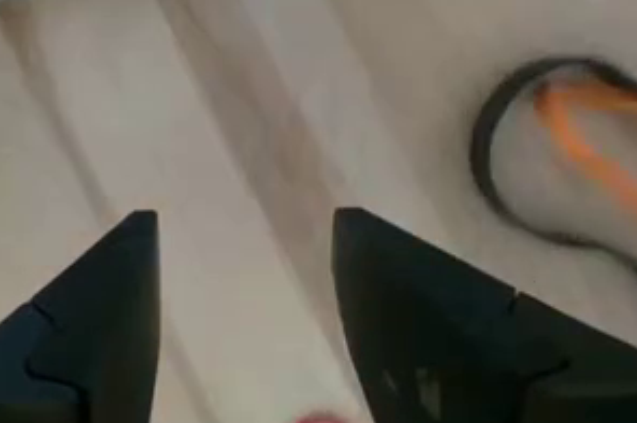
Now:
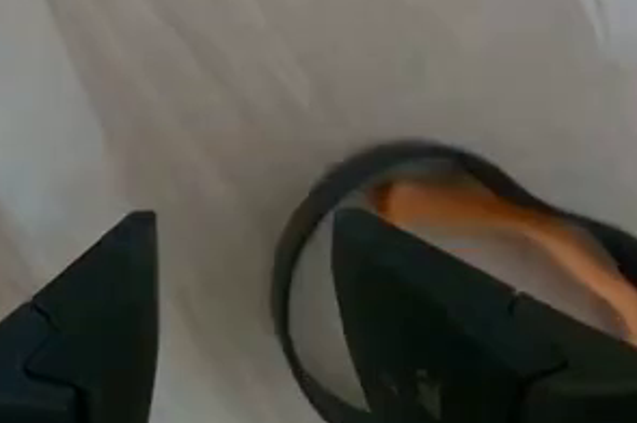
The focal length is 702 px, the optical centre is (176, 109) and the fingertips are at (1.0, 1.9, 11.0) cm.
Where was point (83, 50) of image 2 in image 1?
[343, 9]
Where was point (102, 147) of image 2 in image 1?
[357, 68]
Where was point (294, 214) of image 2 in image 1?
[484, 107]
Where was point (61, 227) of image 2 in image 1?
[335, 119]
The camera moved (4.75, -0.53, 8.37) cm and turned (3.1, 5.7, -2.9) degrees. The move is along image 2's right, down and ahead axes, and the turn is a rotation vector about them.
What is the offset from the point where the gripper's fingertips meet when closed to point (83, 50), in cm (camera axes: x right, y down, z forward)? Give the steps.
Same point in image 1: (343, 9)
Lens distortion: small
Without the rotation = (343, 9) rotated by (-3.1, -5.7, 2.9) degrees = (274, 56)
Disparity in x = 274 − 83 = 191 px
Pixels from centre = 274 − 176 = 98 px
Depth = (focal length × move right − pixels from centre × move ahead) ÷ disparity = (702 × 4.75 − 98 × 8.37) ÷ 191 = (3334.5 − 820.26) ÷ 191 = 2514.24 ÷ 191 = 13.2 cm
Right of the camera = (x − centre x) × depth ÷ focal length = (83 − 176) × 13.2 ÷ 702 = -1.7 cm
Down from the camera = (y − centre y) × depth ÷ focal length = (50 − 109) × 13.2 ÷ 702 = -1.1 cm
From the fingertips = (right, down, depth) − fingertips = (-1.7, -1.1, 13.2) − (1.0, 1.9, 11.0) = (-2.7, -3.0, 2.2) cm
Between the fingers? no
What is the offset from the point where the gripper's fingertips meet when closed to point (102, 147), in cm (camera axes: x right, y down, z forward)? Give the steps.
Same point in image 1: (357, 68)
Lens distortion: small
Without the rotation = (357, 68) rotated by (-3.1, -5.7, 2.9) degrees = (285, 114)
Disparity in x = 285 − 102 = 183 px
Pixels from centre = 285 − 176 = 109 px
Depth = (focal length × move right − pixels from centre × move ahead) ÷ disparity = (702 × 4.75 − 109 × 8.37) ÷ 183 = (3334.5 − 912.33) ÷ 183 = 2422.17 ÷ 183 = 13.2 cm
Right of the camera = (x − centre x) × depth ÷ focal length = (102 − 176) × 13.2 ÷ 702 = -1.4 cm
Down from the camera = (y − centre y) × depth ÷ focal length = (147 − 109) × 13.2 ÷ 702 = 0.7 cm
From the fingertips = (right, down, depth) − fingertips = (-1.4, 0.7, 13.2) − (1.0, 1.9, 11.0) = (-2.4, -1.2, 2.2) cm
Between the fingers? no
